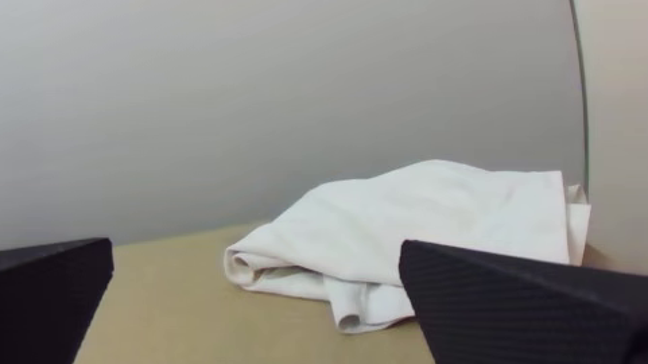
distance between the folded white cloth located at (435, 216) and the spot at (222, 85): 0.38 m
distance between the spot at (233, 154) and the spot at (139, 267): 0.24 m
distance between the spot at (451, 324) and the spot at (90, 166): 0.67 m
